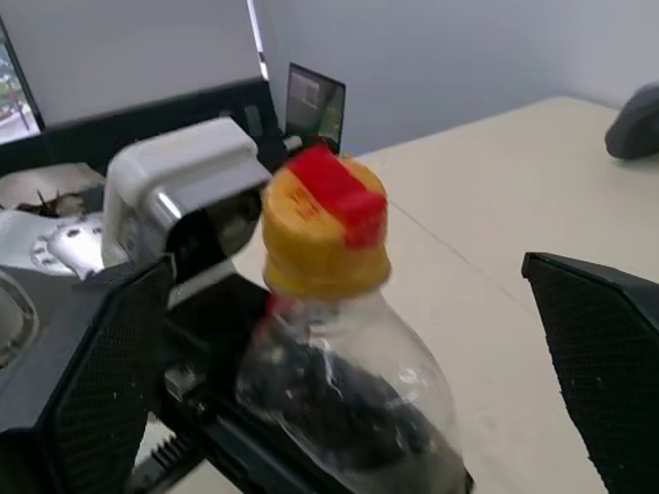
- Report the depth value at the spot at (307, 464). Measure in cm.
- Somewhere near 13.3 cm.
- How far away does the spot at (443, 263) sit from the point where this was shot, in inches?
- 19.6 in from the camera.
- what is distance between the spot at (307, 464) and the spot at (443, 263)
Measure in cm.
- Around 38.3 cm, point to point.
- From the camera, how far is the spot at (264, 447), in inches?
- 5.5 in from the camera.
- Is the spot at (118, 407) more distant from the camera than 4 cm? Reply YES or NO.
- YES
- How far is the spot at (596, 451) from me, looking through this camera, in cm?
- It's about 8.4 cm away.
